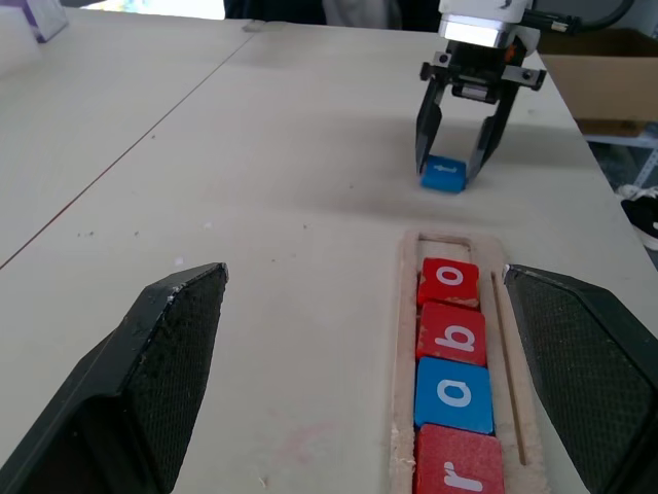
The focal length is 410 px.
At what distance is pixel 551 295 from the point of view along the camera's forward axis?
81mm

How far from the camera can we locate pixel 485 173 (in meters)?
0.311

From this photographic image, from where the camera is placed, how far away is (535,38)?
28.3 cm

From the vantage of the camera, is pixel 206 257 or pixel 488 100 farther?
pixel 488 100

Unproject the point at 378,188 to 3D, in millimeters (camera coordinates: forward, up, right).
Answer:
(290, 45, 36)

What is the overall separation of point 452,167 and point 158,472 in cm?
27.2

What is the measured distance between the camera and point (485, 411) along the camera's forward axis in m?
0.161

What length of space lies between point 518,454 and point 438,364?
4.4cm

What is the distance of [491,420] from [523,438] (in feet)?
0.047

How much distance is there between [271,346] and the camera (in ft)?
0.627

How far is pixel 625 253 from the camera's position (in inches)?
9.79

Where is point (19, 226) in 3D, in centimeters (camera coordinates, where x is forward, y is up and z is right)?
(24.7, 1.6, -19.3)

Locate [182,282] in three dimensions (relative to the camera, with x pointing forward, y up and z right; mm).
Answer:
(76, -6, -28)

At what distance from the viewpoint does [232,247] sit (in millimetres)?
240

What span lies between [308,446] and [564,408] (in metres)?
0.109

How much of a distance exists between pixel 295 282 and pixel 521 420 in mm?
125

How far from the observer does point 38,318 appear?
0.651 feet

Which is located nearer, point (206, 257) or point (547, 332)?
point (547, 332)

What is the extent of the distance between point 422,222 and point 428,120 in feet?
0.256

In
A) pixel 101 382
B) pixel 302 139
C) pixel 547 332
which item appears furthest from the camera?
pixel 302 139

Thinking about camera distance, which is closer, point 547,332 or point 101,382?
point 101,382

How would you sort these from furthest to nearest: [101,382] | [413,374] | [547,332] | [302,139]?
[302,139]
[413,374]
[547,332]
[101,382]

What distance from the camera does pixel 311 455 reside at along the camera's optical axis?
0.156 metres
